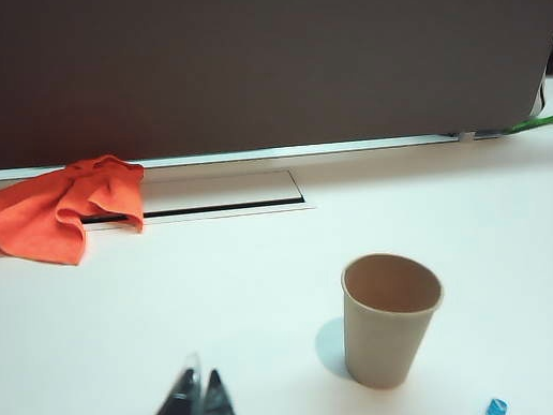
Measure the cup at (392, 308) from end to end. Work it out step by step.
Real span ≈ 10.5 cm
Edge pixels: (392, 255), (392, 386)
Apparent span = 386 - 255 = 131 px
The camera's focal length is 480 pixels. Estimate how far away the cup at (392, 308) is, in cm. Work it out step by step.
Distance from the camera = focal length * real span / apparent span = 480 * 10.5 / 131 = 38.5 cm
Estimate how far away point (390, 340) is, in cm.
36.2
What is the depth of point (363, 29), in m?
0.661
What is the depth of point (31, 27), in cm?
59.0
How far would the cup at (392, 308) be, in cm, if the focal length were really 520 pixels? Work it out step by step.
Distance from the camera = focal length * real span / apparent span = 520 * 10.5 / 131 = 41.7 cm
